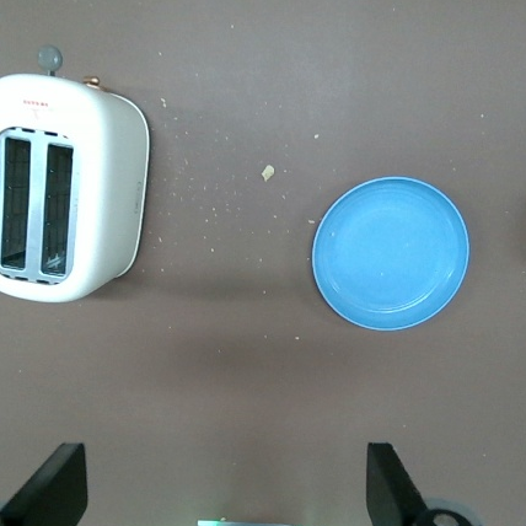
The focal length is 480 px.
width of the blue plate in scene:
7.8 in
distance camera to the blue plate:
24.3 in
